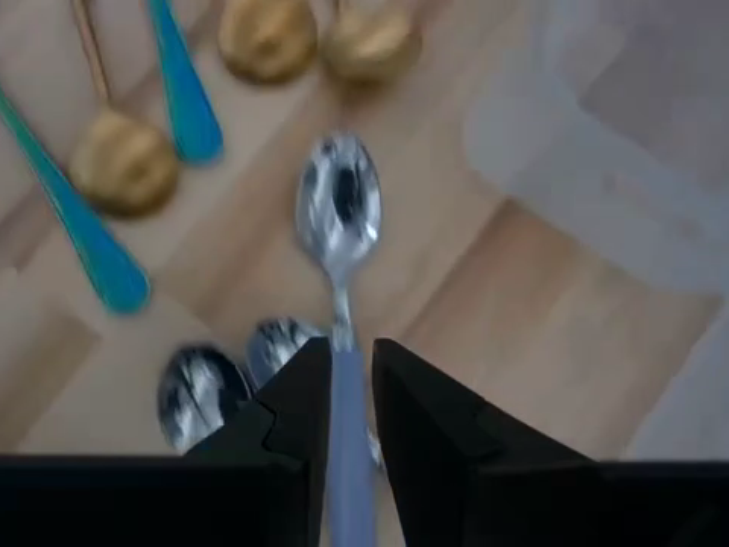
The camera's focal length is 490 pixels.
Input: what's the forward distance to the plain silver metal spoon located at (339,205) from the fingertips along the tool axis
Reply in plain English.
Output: Depth-wise, along the approach, the plain silver metal spoon located at (339,205) lies in front of the fingers by 0.084 metres.
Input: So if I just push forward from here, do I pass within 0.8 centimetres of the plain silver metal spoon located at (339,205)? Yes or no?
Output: No
